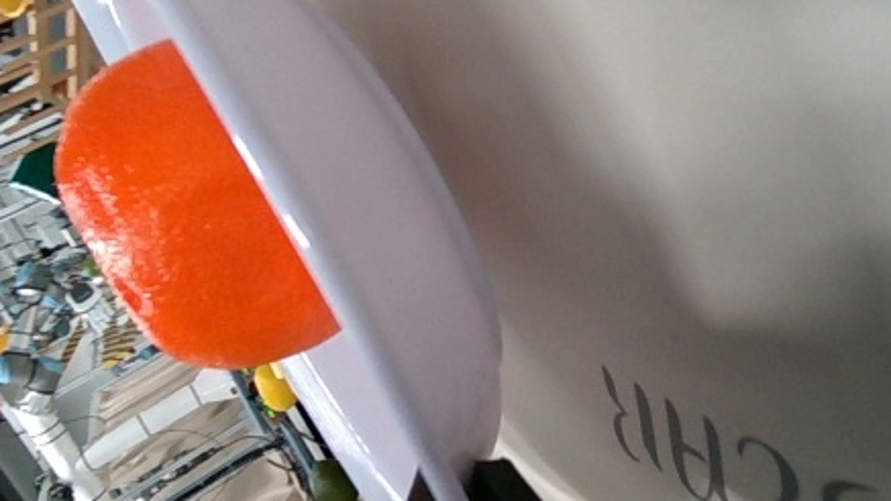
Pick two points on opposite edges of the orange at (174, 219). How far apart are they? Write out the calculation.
Actual size ~ 6.6 cm
Edges: (93, 80), (258, 363)
Size in the image = sqrt((258 - 93)**2 + (363 - 80)**2) = 328 px
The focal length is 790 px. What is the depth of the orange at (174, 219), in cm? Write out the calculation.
Depth = focal length * actual size / size in the image = 790 * 6.6 / 328 = 15.9 cm
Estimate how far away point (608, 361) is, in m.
0.178
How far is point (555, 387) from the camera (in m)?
0.215
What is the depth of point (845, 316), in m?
0.106
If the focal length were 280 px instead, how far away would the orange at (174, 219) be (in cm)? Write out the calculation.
Depth = focal length * actual size / size in the image = 280 * 6.6 / 328 = 5.6 cm
